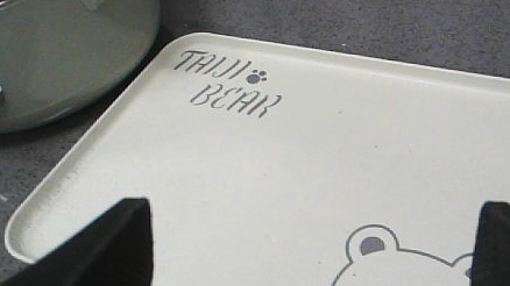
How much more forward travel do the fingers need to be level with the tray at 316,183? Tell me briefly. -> Close to 0.282 m.
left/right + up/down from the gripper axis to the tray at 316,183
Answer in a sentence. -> It's 0.002 m to the right and 0.145 m down in the gripper's frame.
